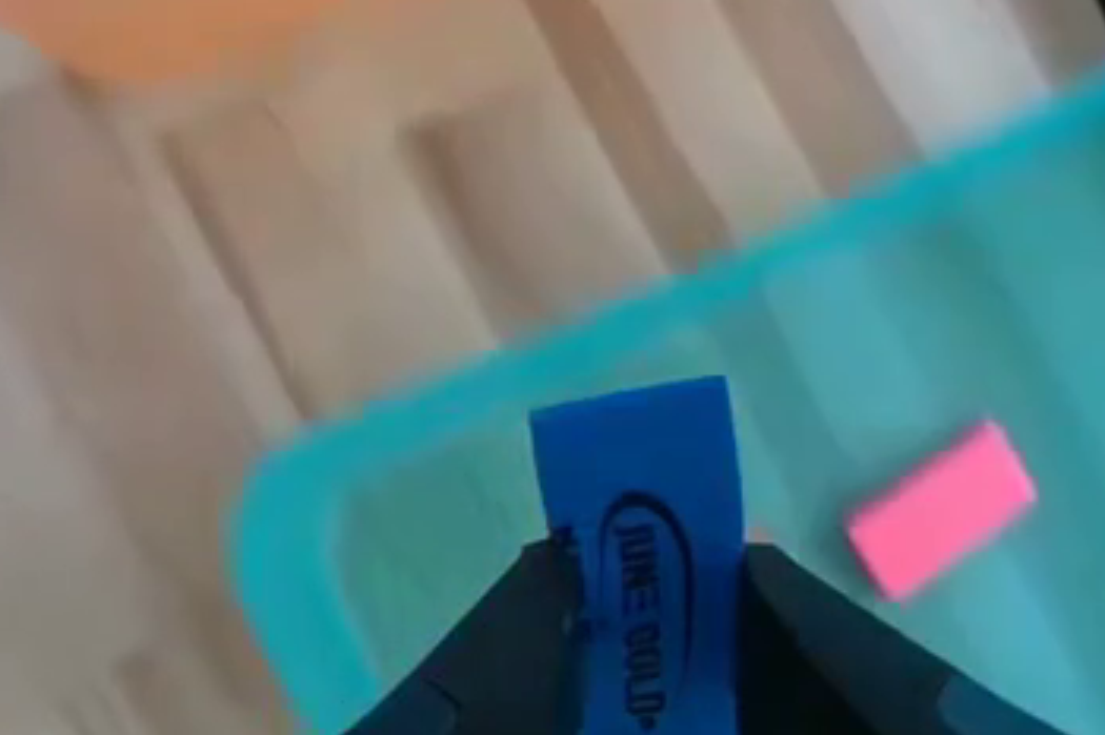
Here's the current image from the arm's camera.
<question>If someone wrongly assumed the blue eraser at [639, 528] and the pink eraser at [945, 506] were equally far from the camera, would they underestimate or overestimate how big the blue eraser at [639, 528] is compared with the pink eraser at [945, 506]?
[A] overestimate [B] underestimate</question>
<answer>A</answer>
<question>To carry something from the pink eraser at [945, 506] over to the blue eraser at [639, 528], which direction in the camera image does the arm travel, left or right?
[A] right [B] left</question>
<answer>B</answer>
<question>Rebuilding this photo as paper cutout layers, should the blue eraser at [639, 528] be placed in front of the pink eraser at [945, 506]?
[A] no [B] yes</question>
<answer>B</answer>
